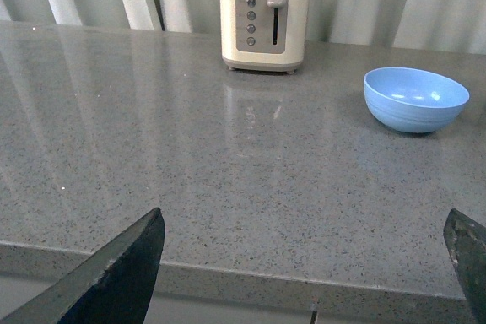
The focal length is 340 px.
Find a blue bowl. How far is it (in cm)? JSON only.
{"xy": [423, 94], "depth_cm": 49.1}
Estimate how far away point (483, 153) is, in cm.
40.9
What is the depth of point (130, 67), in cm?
63.1
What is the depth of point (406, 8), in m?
0.754
